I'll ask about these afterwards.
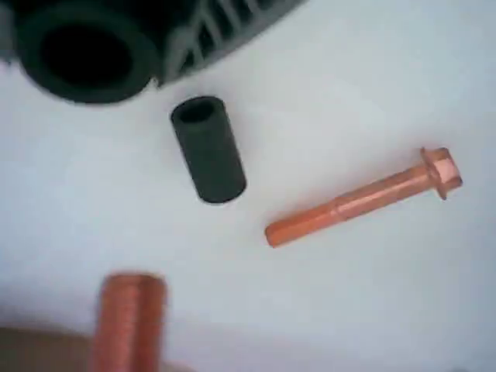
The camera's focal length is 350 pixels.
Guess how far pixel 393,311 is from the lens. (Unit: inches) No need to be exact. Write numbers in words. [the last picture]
Eight inches
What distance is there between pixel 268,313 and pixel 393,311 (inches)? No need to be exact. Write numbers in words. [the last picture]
Three inches
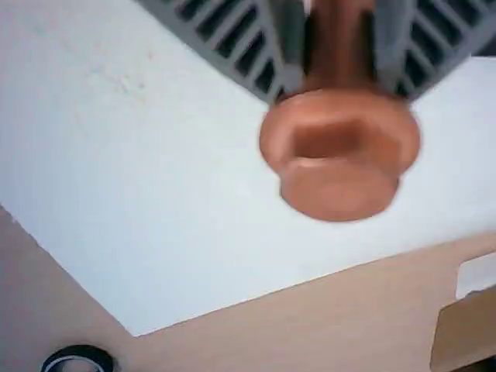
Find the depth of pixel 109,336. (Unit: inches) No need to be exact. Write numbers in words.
Nine inches
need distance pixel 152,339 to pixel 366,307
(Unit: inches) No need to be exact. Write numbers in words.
Seven inches
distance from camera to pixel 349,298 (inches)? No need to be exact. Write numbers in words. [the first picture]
Eight inches
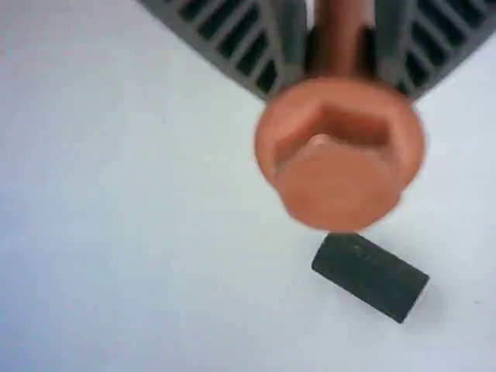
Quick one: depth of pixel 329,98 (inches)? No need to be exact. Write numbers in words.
Three inches
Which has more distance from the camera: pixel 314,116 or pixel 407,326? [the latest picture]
Pixel 407,326
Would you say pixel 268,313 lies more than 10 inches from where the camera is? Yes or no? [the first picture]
No
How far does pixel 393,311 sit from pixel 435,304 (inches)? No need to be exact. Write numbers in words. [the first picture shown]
One inch
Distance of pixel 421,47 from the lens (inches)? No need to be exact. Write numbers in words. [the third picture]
Three inches
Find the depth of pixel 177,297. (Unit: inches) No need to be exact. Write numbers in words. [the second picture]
Ten inches
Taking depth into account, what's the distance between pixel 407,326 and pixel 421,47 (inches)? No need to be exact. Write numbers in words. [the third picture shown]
Eleven inches
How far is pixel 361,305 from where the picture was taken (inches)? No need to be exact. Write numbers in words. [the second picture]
Eleven inches
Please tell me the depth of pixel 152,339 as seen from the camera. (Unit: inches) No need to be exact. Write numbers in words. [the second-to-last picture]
Nine inches
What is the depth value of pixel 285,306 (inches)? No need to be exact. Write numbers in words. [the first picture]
Eight inches
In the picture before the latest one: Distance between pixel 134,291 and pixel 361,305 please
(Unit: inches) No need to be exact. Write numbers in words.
Seven inches
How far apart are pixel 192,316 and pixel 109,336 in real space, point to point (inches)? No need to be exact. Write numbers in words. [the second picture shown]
Two inches
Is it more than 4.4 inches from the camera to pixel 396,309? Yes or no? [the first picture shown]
Yes
